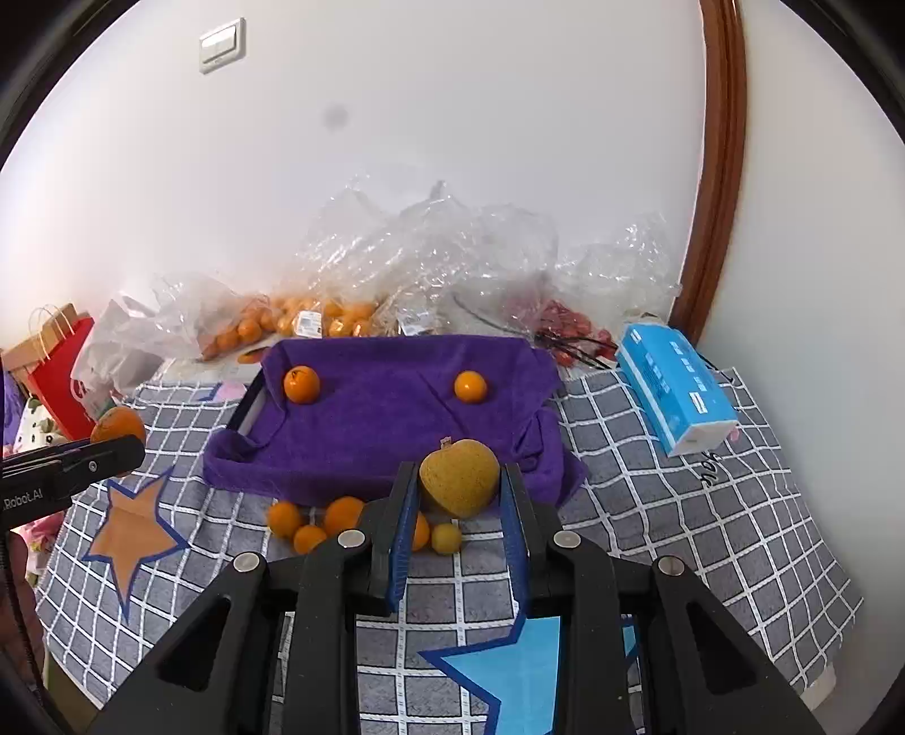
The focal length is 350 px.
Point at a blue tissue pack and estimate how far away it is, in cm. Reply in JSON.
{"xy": [689, 411], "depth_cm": 28.2}
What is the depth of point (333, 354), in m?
0.42
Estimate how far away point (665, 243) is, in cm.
41.4
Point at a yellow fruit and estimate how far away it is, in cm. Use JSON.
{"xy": [460, 475], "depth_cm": 10.9}
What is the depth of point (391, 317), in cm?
43.9
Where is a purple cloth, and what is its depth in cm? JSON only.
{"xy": [388, 404], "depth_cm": 37.5}
